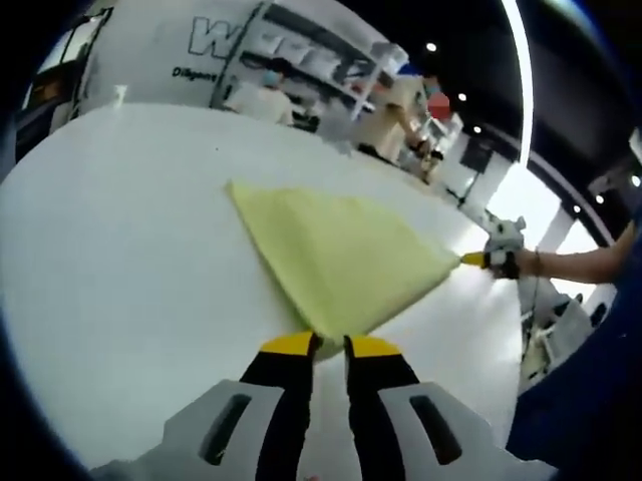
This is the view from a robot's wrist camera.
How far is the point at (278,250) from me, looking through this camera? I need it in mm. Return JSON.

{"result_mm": 195}

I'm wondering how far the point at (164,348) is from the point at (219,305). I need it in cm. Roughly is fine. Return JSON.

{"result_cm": 5}

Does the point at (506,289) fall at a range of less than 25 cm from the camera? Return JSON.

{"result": false}

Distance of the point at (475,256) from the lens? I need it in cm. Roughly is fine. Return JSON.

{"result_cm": 34}

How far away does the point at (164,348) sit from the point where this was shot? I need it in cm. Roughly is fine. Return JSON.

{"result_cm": 8}

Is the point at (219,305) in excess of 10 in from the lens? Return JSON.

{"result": false}

